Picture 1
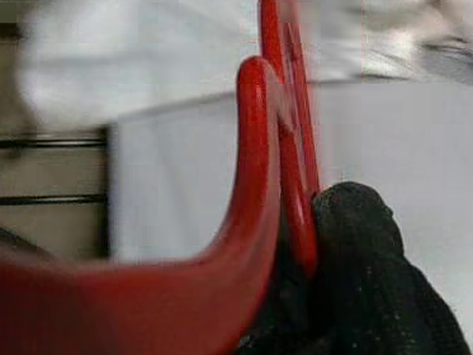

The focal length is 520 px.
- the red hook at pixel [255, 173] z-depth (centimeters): 6.8
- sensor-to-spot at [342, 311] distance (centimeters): 6.4
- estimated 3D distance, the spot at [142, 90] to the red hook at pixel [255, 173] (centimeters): 22.9
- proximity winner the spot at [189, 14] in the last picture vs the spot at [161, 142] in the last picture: spot at [161, 142] in the last picture
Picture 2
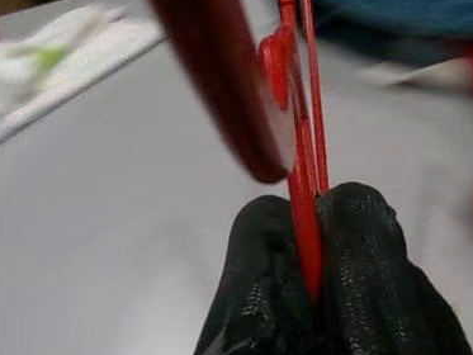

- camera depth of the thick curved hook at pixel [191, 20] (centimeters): 5.1
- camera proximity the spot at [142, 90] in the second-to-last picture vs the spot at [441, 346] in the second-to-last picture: spot at [441, 346] in the second-to-last picture
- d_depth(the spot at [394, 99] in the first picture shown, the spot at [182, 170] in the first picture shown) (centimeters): 6.9
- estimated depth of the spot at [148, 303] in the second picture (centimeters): 19.1
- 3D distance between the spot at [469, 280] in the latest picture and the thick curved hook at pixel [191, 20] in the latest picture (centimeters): 14.7
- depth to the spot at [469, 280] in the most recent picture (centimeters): 16.3
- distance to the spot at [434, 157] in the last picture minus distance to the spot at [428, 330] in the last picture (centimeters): 16.1
